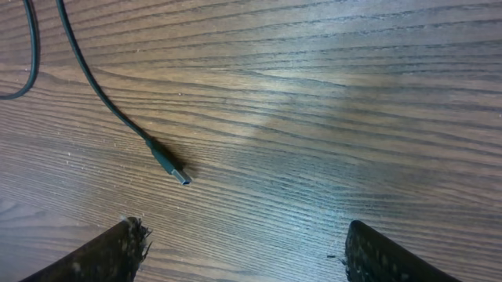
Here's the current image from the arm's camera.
tool tip to the black plug along axis (cm)	10
lateral correction for the black plug	left
